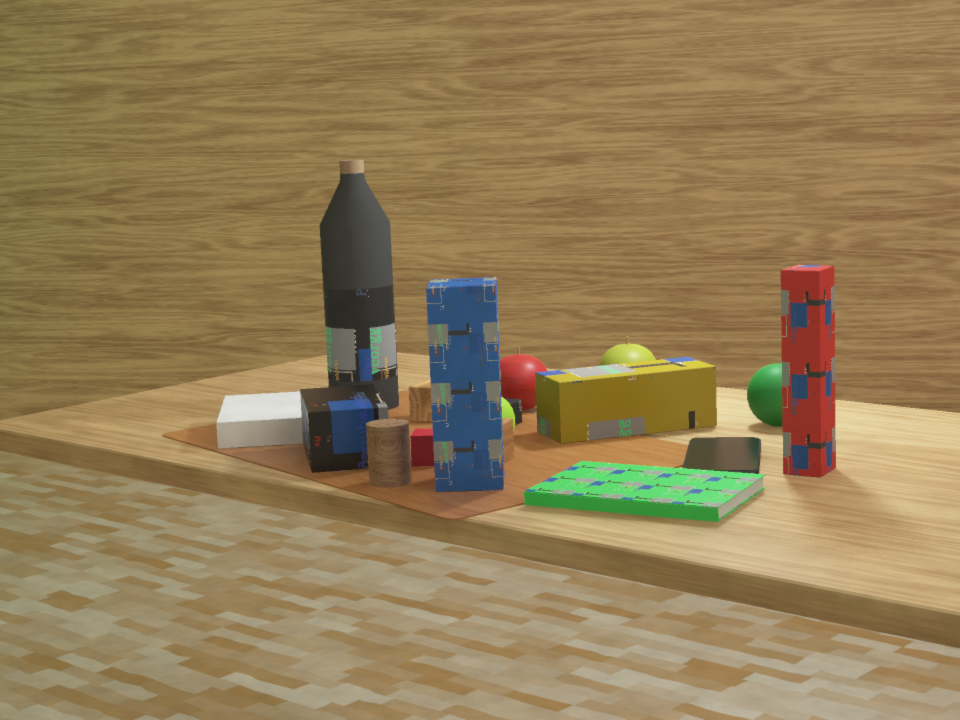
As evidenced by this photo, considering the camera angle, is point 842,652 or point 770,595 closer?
point 770,595

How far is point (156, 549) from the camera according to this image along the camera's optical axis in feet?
13.647

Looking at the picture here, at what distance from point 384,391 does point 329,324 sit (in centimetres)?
10.8

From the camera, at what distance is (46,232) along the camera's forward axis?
17.970 feet

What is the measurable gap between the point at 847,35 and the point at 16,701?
115.02 inches

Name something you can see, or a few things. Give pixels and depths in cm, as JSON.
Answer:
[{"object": "phone", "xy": [724, 454], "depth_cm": 181.2}, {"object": "box", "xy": [625, 399], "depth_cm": 194.4}]

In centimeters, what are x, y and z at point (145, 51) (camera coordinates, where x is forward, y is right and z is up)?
(529.8, -102.4, 94.4)

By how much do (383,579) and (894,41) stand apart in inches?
84.64

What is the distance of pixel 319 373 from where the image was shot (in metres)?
2.463

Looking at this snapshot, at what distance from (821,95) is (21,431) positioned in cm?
322.6

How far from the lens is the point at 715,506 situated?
157.4 centimetres

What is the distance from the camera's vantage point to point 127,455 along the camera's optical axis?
6.490 ft

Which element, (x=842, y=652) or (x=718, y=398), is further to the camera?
(x=842, y=652)

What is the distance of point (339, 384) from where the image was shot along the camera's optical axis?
7.073 feet

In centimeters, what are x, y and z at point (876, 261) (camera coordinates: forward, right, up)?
(489.7, 112.2, 27.9)

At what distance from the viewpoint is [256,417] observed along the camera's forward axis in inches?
78.27

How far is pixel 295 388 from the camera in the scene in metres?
2.352

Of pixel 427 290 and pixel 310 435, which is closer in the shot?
pixel 427 290
